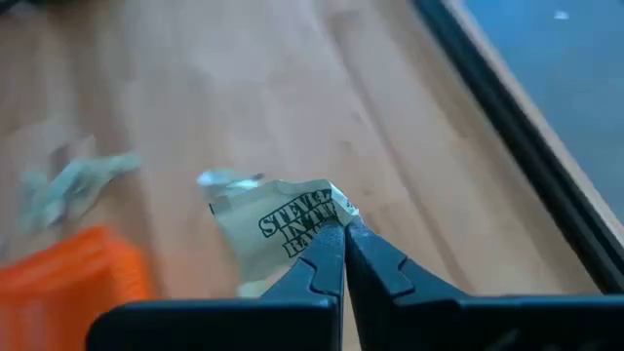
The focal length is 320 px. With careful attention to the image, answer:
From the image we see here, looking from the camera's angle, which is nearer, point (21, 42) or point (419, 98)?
point (419, 98)

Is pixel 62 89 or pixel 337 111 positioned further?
pixel 62 89

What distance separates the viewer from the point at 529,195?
262 millimetres

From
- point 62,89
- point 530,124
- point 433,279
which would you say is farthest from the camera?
point 62,89

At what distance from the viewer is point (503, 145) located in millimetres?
277

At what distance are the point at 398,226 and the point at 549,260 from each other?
4.66 inches

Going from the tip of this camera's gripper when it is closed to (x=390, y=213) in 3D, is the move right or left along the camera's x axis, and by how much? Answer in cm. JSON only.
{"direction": "right", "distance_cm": 5.3}

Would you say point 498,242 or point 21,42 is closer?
point 498,242

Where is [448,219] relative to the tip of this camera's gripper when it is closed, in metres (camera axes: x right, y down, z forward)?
(0.100, 0.018, 0.154)

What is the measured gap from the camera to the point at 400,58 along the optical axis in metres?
0.31

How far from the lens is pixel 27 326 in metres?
0.24

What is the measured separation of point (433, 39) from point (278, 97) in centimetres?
16.5

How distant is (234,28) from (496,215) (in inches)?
12.58

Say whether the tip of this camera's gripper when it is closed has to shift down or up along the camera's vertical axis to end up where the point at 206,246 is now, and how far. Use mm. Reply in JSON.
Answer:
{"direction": "down", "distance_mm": 42}

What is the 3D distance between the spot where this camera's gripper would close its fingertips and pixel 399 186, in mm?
178

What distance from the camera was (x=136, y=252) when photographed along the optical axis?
25.3cm

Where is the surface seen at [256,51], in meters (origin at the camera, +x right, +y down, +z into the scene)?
(-0.062, -0.132, 0.334)

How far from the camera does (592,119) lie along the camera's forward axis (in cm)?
30.2

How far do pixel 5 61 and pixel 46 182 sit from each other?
0.17 metres

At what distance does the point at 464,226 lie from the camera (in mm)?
260

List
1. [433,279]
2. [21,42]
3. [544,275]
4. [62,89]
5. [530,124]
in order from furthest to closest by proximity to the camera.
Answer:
[21,42], [62,89], [530,124], [544,275], [433,279]

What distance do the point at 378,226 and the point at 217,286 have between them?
0.14 metres

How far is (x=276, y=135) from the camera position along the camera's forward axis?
302 millimetres

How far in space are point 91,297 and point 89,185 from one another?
0.10m

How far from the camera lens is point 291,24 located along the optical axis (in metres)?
0.34

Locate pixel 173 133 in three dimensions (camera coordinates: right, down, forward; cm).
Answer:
(-14.2, -4.3, 31.3)

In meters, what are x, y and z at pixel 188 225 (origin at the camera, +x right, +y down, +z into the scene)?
(-0.114, 0.044, 0.283)
